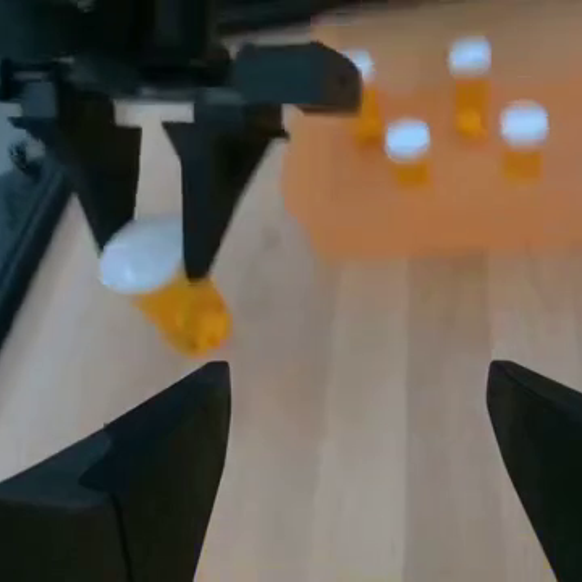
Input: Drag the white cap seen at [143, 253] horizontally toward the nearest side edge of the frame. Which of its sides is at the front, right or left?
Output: left
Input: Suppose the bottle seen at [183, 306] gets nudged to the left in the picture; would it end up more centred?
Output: no
